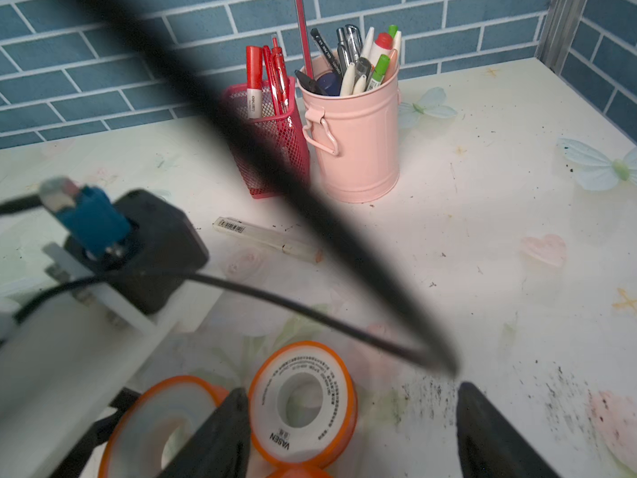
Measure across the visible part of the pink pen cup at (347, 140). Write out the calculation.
Real span ≈ 8.4 cm
Endpoints: (314, 145), (398, 135)
Span in the image = sqrt((398 - 314)^2 + (145 - 135)^2) = 85 px
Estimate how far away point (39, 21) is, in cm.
43.0
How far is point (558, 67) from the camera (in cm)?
49.9
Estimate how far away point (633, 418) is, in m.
0.192
